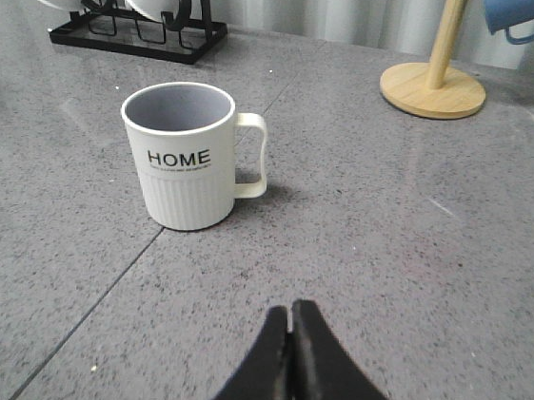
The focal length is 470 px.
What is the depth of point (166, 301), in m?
0.332
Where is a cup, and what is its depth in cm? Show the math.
Position in the image: (180, 123)
Endpoints: (183, 82), (220, 220)
Apparent size = √((220 - 183)² + (220 - 82)²) = 143 px
Actual size ≈ 11.4 cm
Distance from the camera = focal length · actual size / apparent size = 470 · 11.4 / 143 = 37.5 cm
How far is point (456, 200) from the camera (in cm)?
42.8
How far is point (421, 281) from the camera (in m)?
0.352
